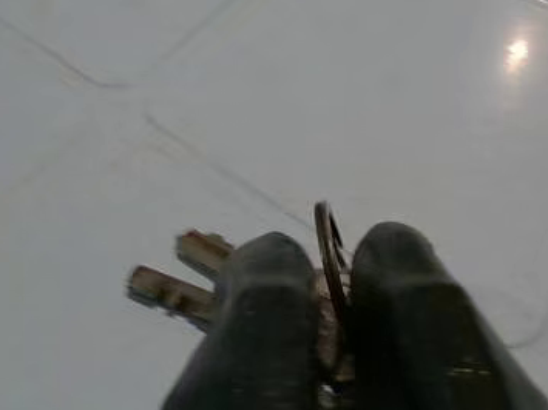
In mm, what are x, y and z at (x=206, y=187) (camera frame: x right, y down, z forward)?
(-15, -4, 135)

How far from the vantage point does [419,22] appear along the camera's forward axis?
0.177m

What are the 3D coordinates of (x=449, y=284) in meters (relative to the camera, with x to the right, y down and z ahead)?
(0.022, 0.010, 0.078)

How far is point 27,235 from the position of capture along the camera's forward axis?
12.8 centimetres

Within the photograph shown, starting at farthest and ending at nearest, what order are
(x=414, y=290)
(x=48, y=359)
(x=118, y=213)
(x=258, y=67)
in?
(x=258, y=67) > (x=118, y=213) > (x=48, y=359) > (x=414, y=290)

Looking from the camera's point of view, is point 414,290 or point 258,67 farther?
point 258,67

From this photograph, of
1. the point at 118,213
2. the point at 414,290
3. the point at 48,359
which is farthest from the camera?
the point at 118,213

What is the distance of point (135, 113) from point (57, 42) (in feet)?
0.116

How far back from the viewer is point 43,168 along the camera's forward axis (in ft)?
0.457

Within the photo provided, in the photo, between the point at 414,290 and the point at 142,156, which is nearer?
the point at 414,290

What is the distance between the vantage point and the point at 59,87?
0.156 meters

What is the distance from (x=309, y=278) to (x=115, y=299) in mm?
51

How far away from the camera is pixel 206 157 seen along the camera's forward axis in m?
0.140

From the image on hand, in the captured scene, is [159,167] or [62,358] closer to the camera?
[62,358]

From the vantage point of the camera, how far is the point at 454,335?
67 mm

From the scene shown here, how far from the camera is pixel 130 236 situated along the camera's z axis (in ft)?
0.419

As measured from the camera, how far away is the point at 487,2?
18.5 cm

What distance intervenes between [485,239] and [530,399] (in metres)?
0.069

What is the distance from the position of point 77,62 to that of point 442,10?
103 mm

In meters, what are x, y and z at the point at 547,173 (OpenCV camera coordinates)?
(0.062, -0.007, 0.140)

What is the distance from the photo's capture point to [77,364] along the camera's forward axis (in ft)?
0.362

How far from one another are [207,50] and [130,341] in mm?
84

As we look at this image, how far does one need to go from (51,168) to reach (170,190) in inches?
1.07
